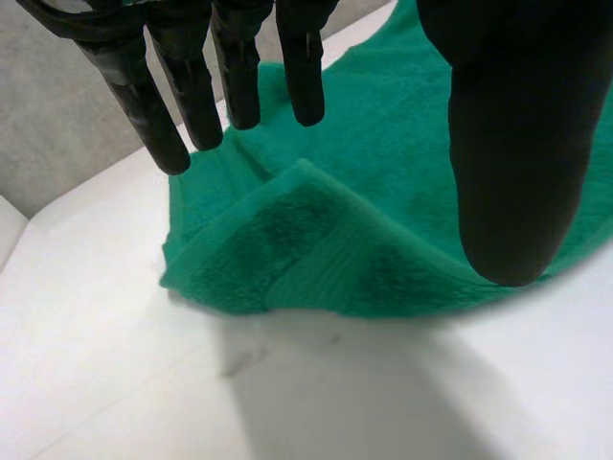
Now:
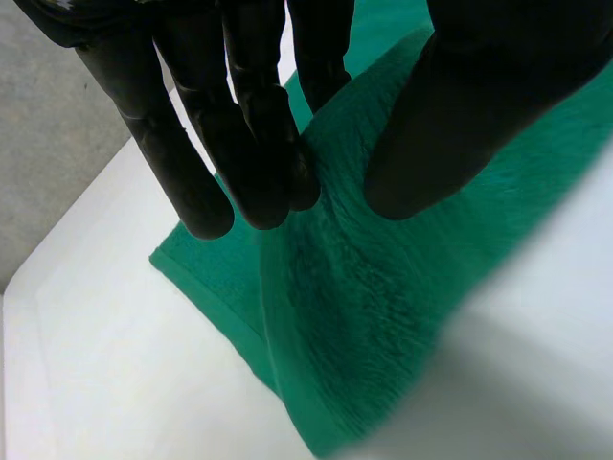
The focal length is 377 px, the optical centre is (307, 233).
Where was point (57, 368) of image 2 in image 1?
[29, 309]
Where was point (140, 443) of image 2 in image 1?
[49, 425]
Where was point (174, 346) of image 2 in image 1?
[131, 333]
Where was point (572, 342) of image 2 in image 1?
out of view
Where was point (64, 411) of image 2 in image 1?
[10, 356]
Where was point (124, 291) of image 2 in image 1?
[118, 257]
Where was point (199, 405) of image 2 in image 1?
[120, 411]
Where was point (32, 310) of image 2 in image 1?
[41, 244]
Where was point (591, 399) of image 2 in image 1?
out of view
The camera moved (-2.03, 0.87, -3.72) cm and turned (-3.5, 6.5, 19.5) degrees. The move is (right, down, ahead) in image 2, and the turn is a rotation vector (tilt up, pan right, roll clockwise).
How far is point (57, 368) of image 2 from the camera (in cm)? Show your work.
Same point in image 1: (29, 309)
Lens distortion: small
Corrected for the turn = (29, 309) rotated by (3.5, -6.5, -19.5) degrees = (6, 393)
Parallax in x = 6 − 57 = -51 px
Pixels from centre = 6 − 307 = -301 px
Depth = (focal length × move right − pixels from centre × move ahead) ÷ parallax = (377 × (-2.03) − (-301) × (-3.72)) ÷ (-51) = (-765.31 − 1119.72) ÷ (-51) = -1885.03 ÷ (-51) = 37.0 cm
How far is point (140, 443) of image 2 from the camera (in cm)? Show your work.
Same point in image 1: (49, 425)
Lens distortion: small
Corrected for the turn = (49, 425) rotated by (3.5, -6.5, -19.5) degrees = (74, 495)
Parallax in x = 74 − 140 = -66 px
Pixels from centre = 74 − 307 = -233 px
Depth = (focal length × move right − pixels from centre × move ahead) ÷ parallax = (377 × (-2.03) − (-233) × (-3.72)) ÷ (-66) = (-765.31 − 866.76) ÷ (-66) = -1632.07 ÷ (-66) = 24.7 cm
